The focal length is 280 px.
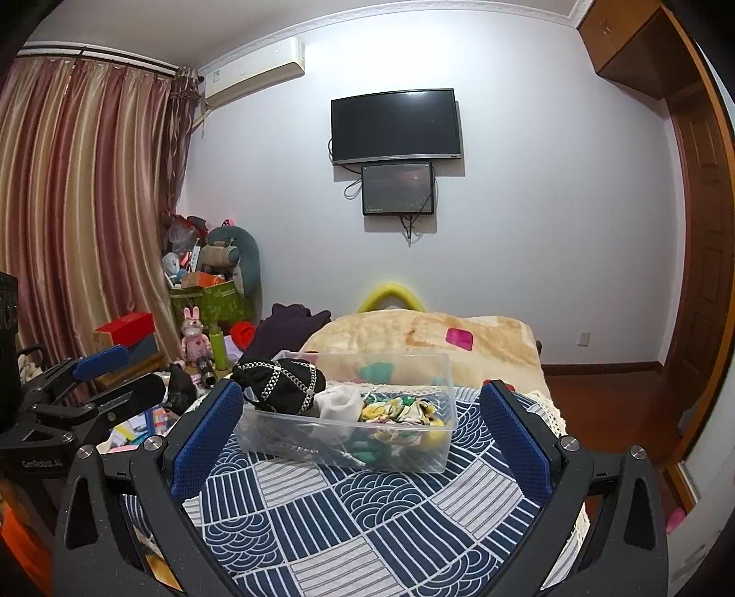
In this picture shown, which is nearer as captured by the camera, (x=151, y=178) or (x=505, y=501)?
(x=505, y=501)

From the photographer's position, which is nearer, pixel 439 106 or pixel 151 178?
pixel 439 106

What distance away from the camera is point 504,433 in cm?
8.7

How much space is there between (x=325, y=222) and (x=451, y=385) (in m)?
1.530

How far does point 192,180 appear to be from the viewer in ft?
6.105

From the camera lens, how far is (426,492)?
9.26 inches

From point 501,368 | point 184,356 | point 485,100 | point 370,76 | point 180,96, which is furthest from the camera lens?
point 180,96

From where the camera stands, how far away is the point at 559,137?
3.687 ft

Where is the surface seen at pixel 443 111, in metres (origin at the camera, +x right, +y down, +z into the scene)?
(0.461, -1.052, 1.236)

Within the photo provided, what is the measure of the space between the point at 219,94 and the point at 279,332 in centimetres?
194.4

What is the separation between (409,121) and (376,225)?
641mm

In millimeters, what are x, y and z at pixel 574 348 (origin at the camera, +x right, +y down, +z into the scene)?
(1385, 283, 1425)

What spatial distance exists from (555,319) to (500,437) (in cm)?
175.5

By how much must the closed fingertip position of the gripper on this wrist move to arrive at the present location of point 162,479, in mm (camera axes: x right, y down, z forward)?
(-52, 9, -79)

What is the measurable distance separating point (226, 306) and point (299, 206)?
776mm

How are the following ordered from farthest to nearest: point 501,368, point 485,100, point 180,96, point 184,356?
point 180,96 → point 485,100 → point 184,356 → point 501,368

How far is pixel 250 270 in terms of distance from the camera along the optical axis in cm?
175.6

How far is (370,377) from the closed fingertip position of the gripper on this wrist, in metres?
0.300

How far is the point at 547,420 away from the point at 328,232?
1580mm

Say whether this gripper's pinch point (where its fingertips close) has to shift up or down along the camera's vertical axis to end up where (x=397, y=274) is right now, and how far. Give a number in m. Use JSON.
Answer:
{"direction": "up", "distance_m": 0.210}

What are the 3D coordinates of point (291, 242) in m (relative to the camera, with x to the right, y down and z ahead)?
(-0.440, -0.400, 1.773)

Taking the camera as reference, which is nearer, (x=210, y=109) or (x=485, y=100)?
(x=485, y=100)

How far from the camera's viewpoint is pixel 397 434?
0.248 meters

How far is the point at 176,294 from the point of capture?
5.121 ft

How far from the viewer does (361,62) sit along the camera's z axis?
1.307m

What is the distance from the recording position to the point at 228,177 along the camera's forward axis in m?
1.772

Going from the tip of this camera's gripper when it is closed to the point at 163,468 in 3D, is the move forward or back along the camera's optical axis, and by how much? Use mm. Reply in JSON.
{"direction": "back", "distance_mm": 73}
